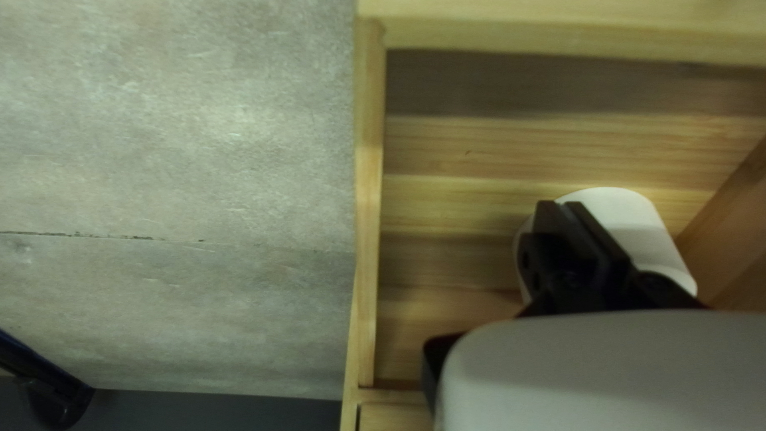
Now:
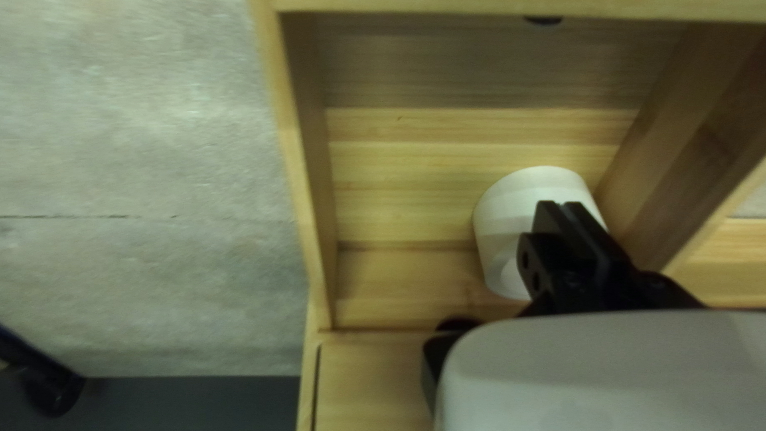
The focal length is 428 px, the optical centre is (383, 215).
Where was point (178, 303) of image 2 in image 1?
[197, 324]
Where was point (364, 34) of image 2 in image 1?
[443, 60]
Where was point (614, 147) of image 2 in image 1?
[709, 193]
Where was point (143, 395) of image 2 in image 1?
[152, 411]
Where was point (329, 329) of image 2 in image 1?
[371, 386]
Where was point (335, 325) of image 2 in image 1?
[376, 378]
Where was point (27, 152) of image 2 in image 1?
[50, 168]
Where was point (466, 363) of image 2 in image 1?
on the gripper
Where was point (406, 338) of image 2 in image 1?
hidden
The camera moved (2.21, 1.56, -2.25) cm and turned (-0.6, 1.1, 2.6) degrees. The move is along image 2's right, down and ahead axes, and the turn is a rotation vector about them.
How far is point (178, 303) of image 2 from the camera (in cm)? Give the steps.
In image 1: (197, 324)
Lens distortion: small
Corrected for the turn = (197, 324) rotated by (0.6, -1.1, -2.6) degrees = (193, 329)
Parallax in y = 329 - 303 = 26 px
Pixels from centre = 329 - 215 = 114 px
Depth = (focal length * move down - pixels from centre * move ahead) / parallax = (428 * 1.56 - 114 * (-2.25)) / 26 = (667.68 - (-256.5)) / 26 = 924.18 / 26 = 35.5 cm
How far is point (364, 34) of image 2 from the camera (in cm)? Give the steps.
In image 1: (443, 60)
Lens distortion: small
Corrected for the turn = (443, 60) rotated by (0.6, -1.1, -2.6) degrees = (428, 53)
Parallax in x = 428 - 364 = 64 px
Pixels from centre = 428 - 383 = 45 px
Depth = (focal length * move right - pixels from centre * move ahead) / parallax = (428 * 2.21 - 45 * (-2.25)) / 64 = (945.88 - (-101.25)) / 64 = 1047.13 / 64 = 16.4 cm
